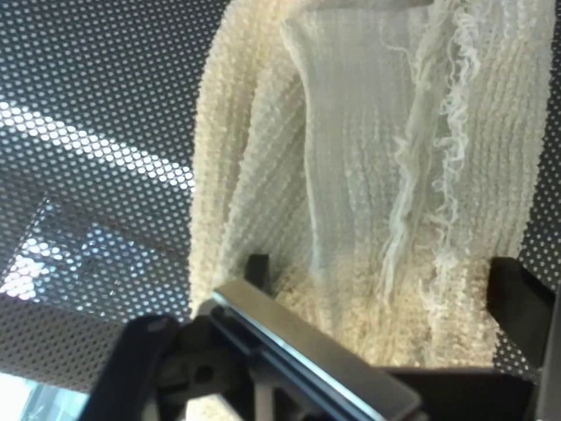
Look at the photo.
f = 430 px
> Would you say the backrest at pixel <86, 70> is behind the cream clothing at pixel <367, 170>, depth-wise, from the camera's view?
yep
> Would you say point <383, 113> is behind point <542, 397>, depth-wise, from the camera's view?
yep
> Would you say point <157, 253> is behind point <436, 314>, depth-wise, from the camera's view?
yep
